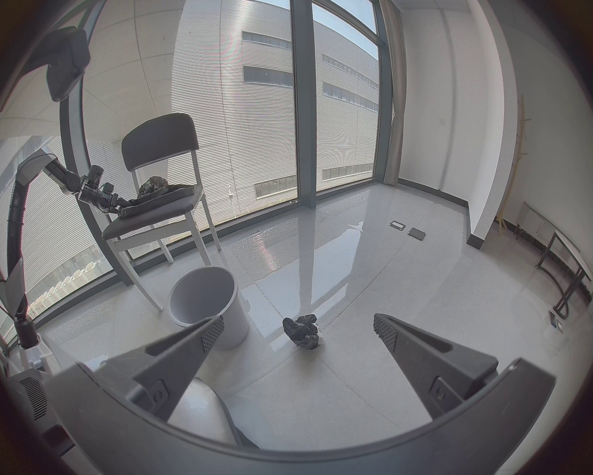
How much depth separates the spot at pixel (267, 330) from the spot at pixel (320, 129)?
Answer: 0.73 metres
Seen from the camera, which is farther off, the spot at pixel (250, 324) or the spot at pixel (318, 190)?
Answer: the spot at pixel (318, 190)
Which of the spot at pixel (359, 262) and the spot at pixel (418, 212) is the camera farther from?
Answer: the spot at pixel (418, 212)
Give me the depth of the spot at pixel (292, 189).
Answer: 1.40 metres
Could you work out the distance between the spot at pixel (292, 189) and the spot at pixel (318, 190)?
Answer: 0.34 metres
